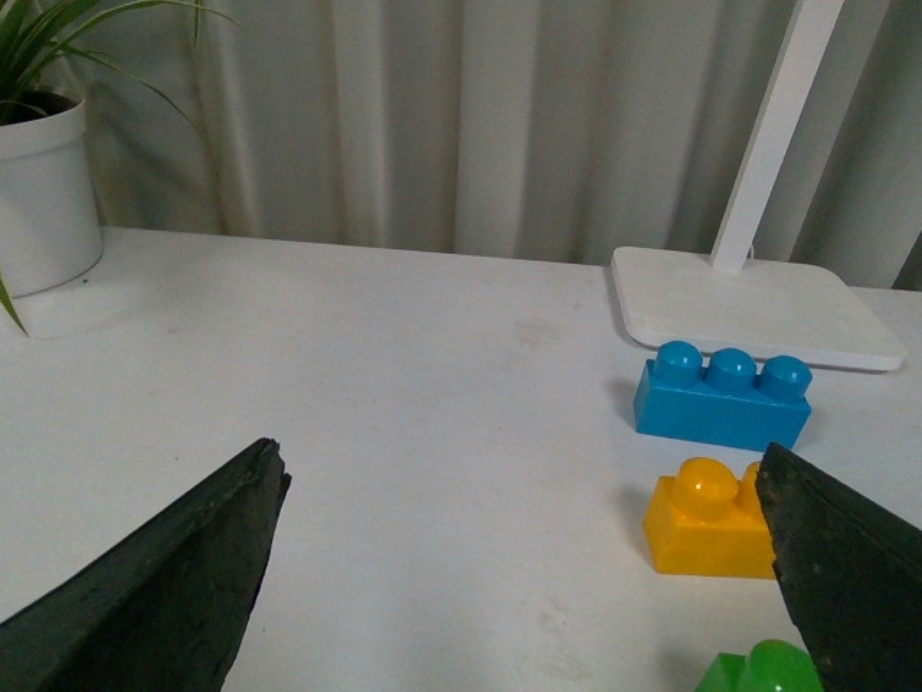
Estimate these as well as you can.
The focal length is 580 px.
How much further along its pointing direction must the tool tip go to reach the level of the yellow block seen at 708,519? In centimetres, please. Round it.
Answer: 11
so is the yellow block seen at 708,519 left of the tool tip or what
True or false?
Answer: False.
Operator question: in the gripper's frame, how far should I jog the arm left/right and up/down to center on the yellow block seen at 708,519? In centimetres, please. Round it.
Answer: right by 10, then down by 13
